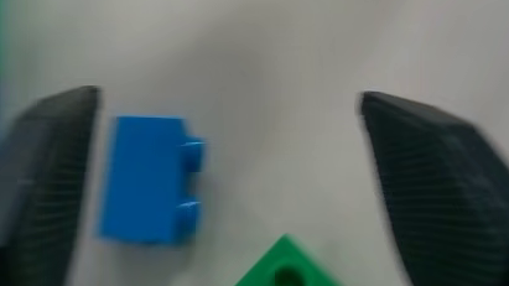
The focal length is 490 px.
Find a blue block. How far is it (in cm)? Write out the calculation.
Position in the image: (150, 208)
Opposite edges: (149, 243), (156, 118)
Span in the image = sqrt((156 - 149)^2 + (243 - 118)^2) = 125 px
True span ≈ 3.2 cm
Distance from the camera = focal length * true span / span in the image = 490 * 3.2 / 125 = 12.5 cm
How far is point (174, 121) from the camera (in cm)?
13.2
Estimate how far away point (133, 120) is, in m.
0.134
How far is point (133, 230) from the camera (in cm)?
12.3
